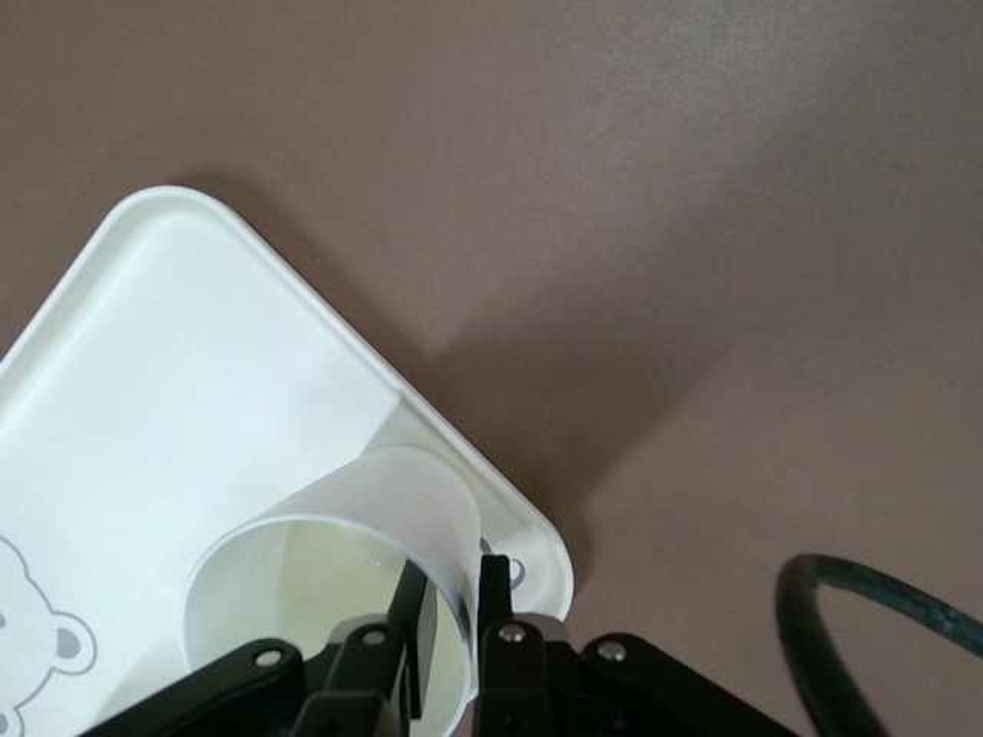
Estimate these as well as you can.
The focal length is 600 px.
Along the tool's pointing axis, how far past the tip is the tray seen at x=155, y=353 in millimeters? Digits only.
72
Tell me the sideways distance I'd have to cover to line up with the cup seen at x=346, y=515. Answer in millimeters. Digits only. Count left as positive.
+25
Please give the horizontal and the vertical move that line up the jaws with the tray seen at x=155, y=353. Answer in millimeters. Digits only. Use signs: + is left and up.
[+119, +59]
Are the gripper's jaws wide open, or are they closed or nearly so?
The jaws are nearly closed, with only a narrow gap between them.
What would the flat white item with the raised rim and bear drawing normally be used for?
Holding or serving food and other items
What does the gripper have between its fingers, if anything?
The wall of a white cup
